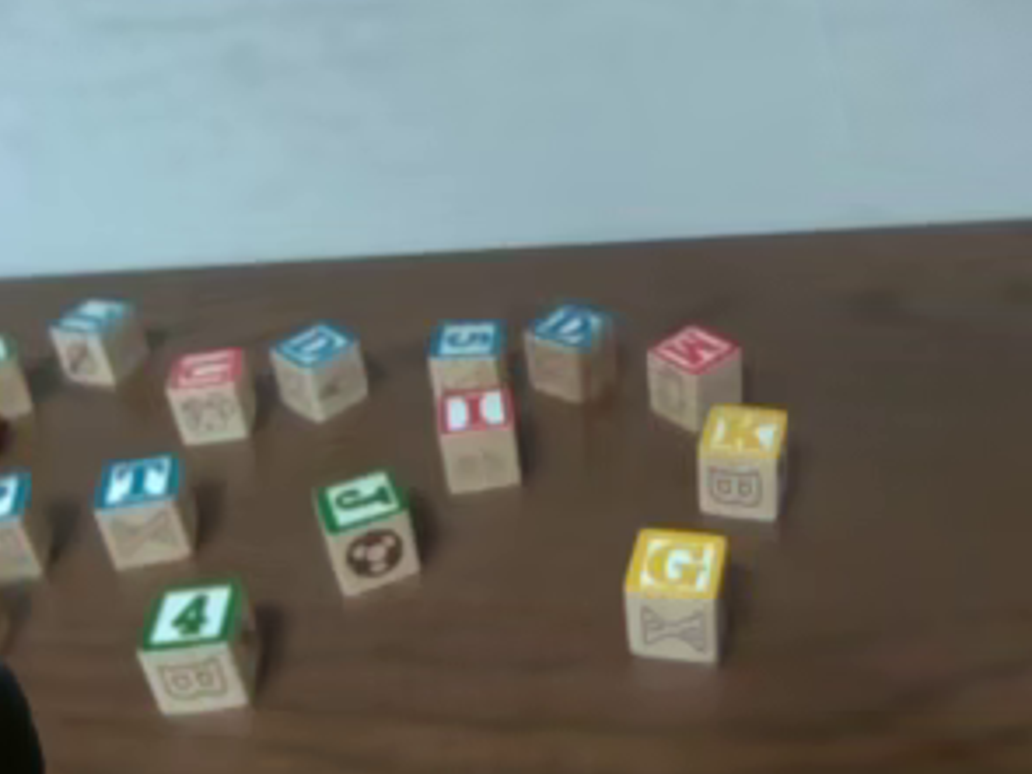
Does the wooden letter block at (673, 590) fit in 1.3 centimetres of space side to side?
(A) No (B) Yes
(A) No
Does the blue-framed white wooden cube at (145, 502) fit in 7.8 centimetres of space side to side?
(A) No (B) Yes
(B) Yes
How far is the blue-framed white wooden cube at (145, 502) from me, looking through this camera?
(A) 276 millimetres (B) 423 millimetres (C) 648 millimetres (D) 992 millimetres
(B) 423 millimetres
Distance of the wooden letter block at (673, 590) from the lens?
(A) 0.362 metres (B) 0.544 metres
(A) 0.362 metres
